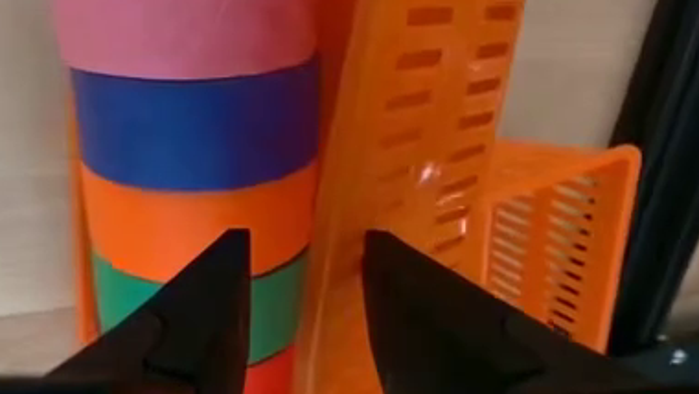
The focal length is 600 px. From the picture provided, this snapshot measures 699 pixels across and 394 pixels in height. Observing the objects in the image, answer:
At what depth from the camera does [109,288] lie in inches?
4.93

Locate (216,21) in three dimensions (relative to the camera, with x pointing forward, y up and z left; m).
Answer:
(0.103, 0.031, 0.024)

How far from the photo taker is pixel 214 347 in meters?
0.065

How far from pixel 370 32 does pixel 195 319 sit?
5.2 centimetres

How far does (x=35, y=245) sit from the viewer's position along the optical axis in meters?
0.170

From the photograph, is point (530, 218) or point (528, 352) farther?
point (530, 218)

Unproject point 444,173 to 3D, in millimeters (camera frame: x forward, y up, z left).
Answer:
(123, 5, -18)

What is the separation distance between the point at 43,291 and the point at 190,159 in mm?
101

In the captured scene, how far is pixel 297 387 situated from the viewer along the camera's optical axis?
0.114 metres

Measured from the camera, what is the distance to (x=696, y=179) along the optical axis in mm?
343

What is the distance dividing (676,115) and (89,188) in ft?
0.908

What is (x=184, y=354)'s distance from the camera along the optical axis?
6.1 centimetres

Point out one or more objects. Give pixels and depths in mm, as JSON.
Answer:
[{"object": "small orange basket", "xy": [407, 67], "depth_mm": 103}, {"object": "tape", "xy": [184, 142], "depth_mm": 109}]

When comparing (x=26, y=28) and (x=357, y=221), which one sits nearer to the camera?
(x=357, y=221)

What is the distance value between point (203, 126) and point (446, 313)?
57mm

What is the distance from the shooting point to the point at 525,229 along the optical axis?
0.764ft

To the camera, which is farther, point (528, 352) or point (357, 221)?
point (357, 221)

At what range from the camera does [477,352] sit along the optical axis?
0.068 metres
